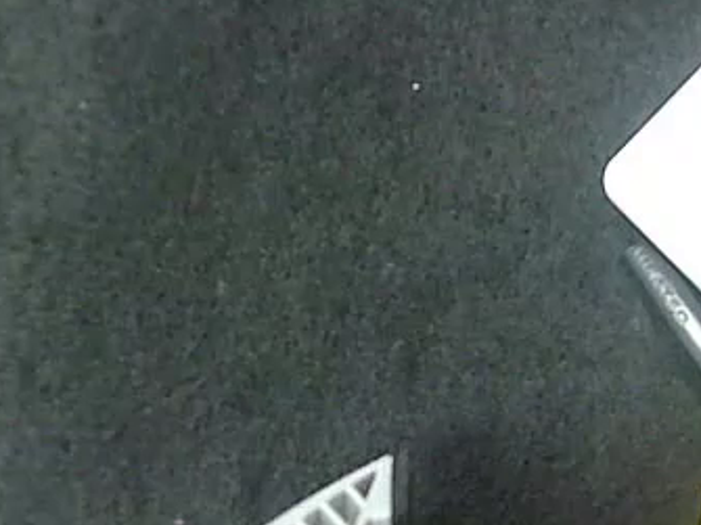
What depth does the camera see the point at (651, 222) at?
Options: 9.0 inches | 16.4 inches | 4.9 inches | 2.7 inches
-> 4.9 inches
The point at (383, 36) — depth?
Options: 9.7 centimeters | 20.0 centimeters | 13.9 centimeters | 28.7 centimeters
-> 13.9 centimeters
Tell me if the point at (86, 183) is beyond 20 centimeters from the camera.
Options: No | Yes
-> No
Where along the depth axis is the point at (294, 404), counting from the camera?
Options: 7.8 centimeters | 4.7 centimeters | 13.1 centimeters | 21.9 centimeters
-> 13.1 centimeters
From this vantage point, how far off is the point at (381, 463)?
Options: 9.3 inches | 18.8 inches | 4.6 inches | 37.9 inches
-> 4.6 inches
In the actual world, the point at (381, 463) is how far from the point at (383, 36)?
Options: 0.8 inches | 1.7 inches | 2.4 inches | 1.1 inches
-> 2.4 inches
